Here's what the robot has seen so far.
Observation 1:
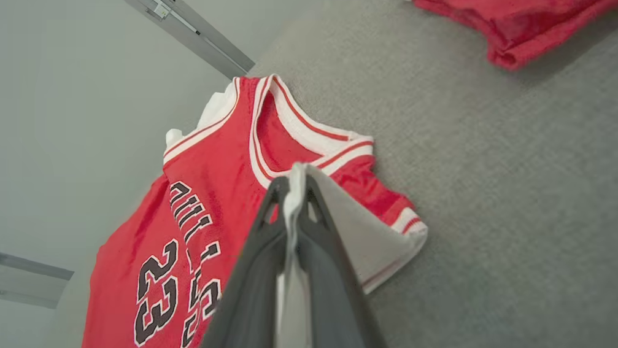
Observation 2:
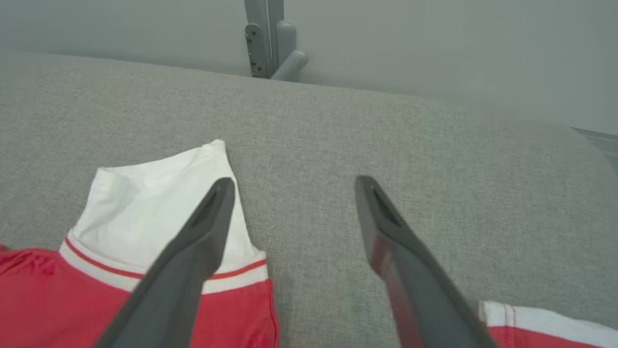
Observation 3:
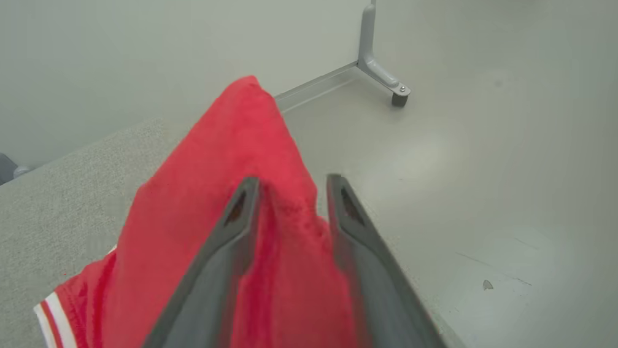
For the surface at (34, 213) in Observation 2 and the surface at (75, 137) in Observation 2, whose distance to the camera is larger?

The surface at (75, 137) in Observation 2.

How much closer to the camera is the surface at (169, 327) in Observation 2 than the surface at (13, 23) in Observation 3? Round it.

0.37 m.

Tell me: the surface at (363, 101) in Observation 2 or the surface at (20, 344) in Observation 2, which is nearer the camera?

The surface at (20, 344) in Observation 2.

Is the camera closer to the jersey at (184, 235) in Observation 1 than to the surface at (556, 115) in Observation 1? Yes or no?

No.

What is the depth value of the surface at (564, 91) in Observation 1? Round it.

0.15 m.

